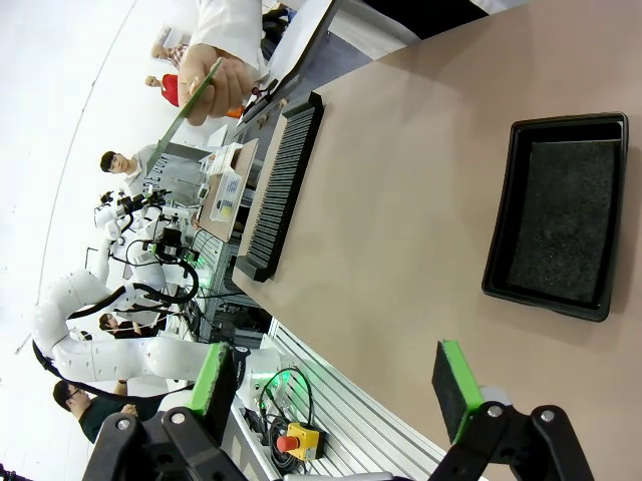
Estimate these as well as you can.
Estimate the distance between the camera and the tray at column 557, row 214. (Unit: centimetres) Tell me briefly. Somewhere near 30.0 cm.
Estimate the distance between the camera and the surface at column 326, row 70. (Unit: centimetres) Tell me briefly. Somewhere near 335.0 cm.
Estimate the distance between the camera and the rack at column 286, row 184. (Unit: centimetres) Tell me briefly. Somewhere near 86.6 cm.
Estimate the distance between the camera and the surface at column 239, row 178. (Unit: centimetres) Tell me briefly. Somewhere near 198.5 cm.
